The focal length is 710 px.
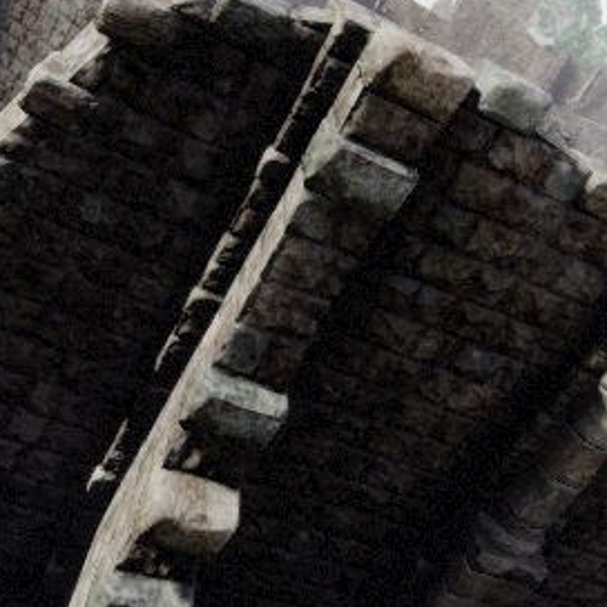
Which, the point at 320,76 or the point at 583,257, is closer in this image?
the point at 320,76

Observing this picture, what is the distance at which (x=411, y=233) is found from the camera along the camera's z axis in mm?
7397

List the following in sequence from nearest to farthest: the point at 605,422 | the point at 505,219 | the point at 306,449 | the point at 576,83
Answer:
the point at 505,219, the point at 605,422, the point at 306,449, the point at 576,83

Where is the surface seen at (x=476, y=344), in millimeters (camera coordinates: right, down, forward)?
(2008, 440, 8160)

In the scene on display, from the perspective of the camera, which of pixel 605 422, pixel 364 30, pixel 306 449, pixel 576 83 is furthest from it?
pixel 576 83

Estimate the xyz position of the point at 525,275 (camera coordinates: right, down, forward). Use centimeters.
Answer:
(246, -33, 771)

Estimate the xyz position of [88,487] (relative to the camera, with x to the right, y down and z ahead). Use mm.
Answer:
(-2431, 2056, 8598)

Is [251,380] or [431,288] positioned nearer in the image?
[251,380]

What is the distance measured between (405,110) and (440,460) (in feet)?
16.4

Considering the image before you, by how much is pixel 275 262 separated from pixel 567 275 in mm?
3516

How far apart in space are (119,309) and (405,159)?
3.59 meters

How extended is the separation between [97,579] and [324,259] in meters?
3.65

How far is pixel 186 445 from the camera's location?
6.74 meters

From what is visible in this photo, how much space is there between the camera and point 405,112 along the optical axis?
5654 mm

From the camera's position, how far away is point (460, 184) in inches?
280

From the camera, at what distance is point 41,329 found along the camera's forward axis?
7839 mm

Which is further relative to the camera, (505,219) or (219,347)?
(505,219)

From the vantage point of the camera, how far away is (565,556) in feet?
33.0

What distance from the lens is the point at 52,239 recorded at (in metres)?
7.29

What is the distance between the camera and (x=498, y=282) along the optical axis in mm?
7740

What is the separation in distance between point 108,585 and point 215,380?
204 centimetres

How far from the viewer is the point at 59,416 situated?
8.45 meters

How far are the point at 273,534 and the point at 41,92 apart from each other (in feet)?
20.1
